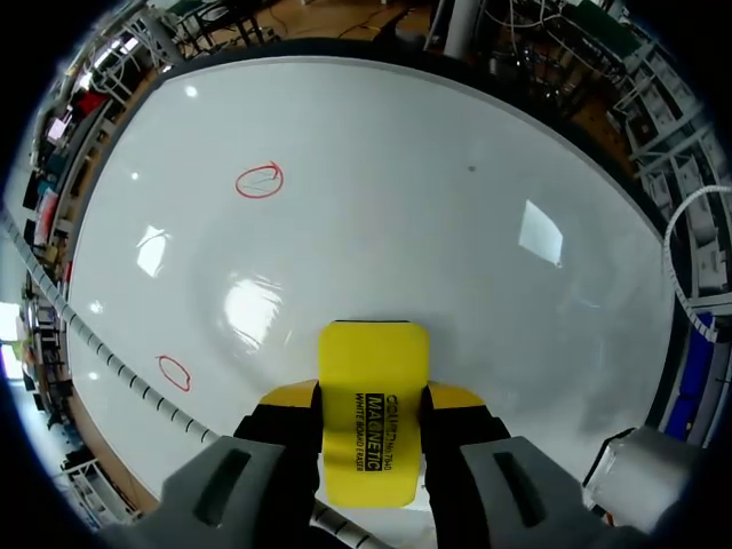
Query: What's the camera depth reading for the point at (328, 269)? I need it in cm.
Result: 13.7 cm
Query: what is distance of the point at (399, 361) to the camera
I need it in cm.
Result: 9.6 cm
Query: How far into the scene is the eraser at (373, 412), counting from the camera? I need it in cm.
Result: 9.1 cm
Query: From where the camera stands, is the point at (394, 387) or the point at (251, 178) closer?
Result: the point at (394, 387)
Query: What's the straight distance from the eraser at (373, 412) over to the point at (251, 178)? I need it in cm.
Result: 16.4 cm
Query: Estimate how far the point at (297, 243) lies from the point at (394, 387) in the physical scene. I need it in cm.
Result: 9.7 cm
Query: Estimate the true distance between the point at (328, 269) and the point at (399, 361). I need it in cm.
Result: 6.8 cm
